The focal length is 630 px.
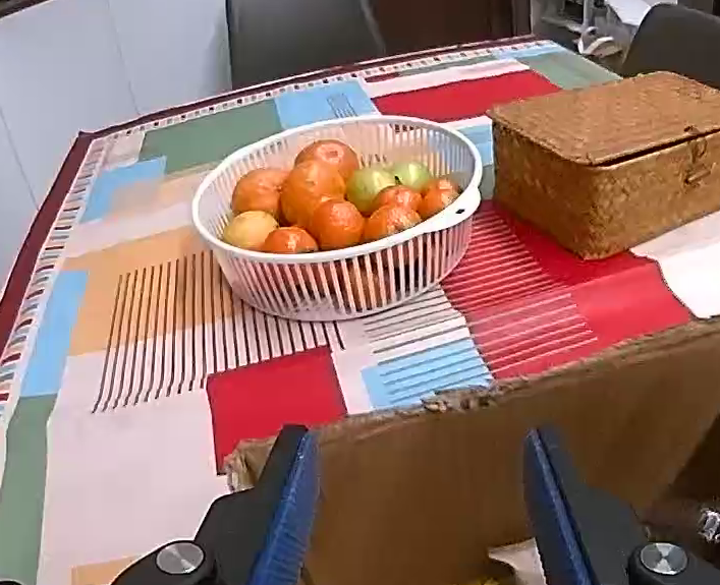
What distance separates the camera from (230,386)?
449mm

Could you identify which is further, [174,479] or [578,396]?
[174,479]

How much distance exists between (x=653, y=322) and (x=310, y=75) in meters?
0.786

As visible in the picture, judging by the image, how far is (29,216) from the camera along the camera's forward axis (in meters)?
1.738

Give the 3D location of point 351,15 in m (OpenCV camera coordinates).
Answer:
(-0.032, -0.709, 1.500)

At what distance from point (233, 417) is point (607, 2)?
1909 millimetres

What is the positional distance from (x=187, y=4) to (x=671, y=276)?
1609 millimetres

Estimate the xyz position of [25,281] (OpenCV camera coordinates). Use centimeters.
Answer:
(-37.1, -1.1, 62.4)

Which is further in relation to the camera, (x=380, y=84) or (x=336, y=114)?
(x=380, y=84)

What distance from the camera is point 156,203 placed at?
0.725m

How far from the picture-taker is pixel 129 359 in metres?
0.491

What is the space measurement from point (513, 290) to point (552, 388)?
0.280m

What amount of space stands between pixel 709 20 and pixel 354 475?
0.834 meters

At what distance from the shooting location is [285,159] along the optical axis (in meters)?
0.637

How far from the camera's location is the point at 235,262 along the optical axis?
1.557 feet

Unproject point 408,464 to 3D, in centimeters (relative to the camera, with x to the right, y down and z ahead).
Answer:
(1.7, 6.2, 22.0)

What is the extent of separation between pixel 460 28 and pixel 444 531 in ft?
7.803

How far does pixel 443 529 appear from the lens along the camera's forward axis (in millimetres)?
249

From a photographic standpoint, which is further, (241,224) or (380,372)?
(241,224)

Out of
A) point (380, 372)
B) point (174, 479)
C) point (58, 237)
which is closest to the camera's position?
point (174, 479)

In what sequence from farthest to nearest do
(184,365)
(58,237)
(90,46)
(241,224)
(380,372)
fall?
1. (90,46)
2. (58,237)
3. (241,224)
4. (184,365)
5. (380,372)

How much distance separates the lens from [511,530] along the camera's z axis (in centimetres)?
26.1

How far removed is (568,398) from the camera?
0.712ft
